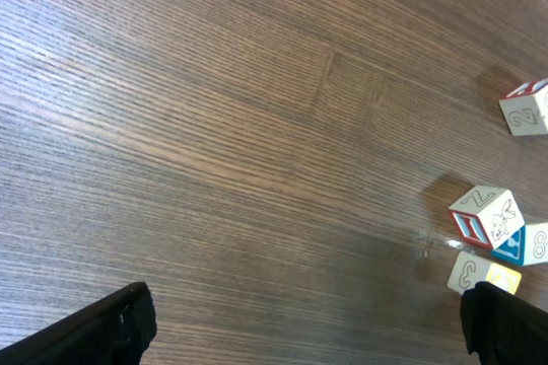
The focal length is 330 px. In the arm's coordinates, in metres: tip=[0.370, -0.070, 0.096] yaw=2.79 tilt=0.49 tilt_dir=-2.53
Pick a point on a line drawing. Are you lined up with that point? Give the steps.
Line drawing: at (469, 269)
Spot straight below the gripper: (260, 228)
Error right in the image: about 0.143 m
Error up in the image: about -0.034 m
Image right, in the arm's axes = (cos(yaw), sin(yaw)) = (cos(2.79), sin(2.79)) = (-0.939, 0.344)
Image up, in the arm's axes = (-sin(yaw), cos(yaw)) = (-0.344, -0.939)
Move = error right * image right + error up * image up = 0.143 * (-0.939, 0.344) + (-0.034) * (-0.344, -0.939) = (-0.123, 0.081) m
Goal = tip + move = (0.370, -0.070) + (-0.123, 0.081) = (0.247, 0.011) m
Length of the move = sqrt((-0.123)^2 + 0.081^2) = 0.147 m
Lined up (within 0.02 m)? 0.147 >= 0.02, so no
